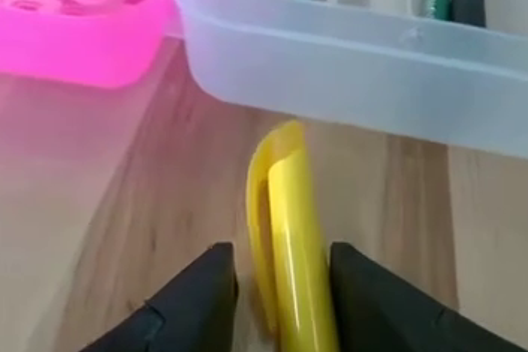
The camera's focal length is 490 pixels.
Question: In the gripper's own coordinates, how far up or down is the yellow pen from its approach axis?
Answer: 0.3 in up

